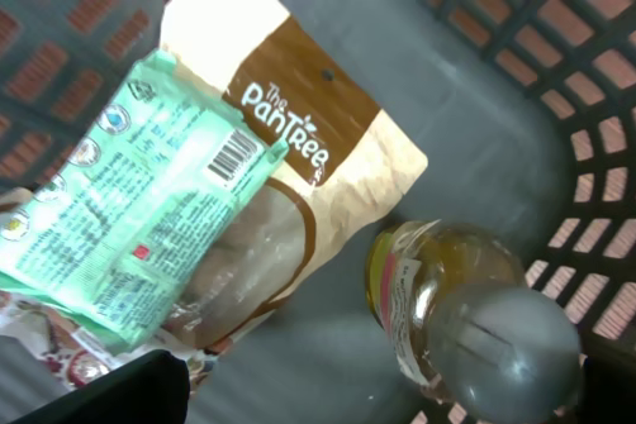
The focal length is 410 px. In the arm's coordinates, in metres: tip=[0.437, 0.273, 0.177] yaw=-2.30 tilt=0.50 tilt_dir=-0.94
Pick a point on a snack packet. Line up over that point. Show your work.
Snack packet: pixel (98, 251)
Spot straight below the gripper: (345, 292)
Offset right in the picture ≈ -0.106 m
Offset up in the picture ≈ 0.026 m
Picture right, in the arm's axes = (cos(yaw), sin(yaw)) = (cos(-2.30), sin(-2.30)) = (-0.666, -0.746)
Picture up, in the arm's axes = (-sin(yaw), cos(yaw)) = (0.746, -0.666)
Move = offset right × picture right + offset up × picture up = -0.106 × (-0.666, -0.746) + 0.026 × (0.746, -0.666) = (0.090, 0.062) m
New position = tip + move = (0.437, 0.273) + (0.090, 0.062) = (0.527, 0.335) m
Length of the move = √(0.090² + 0.062²) = 0.109 m
Lined up to begin with (within 0.02 m)? 0.109 ≥ 0.02, so no
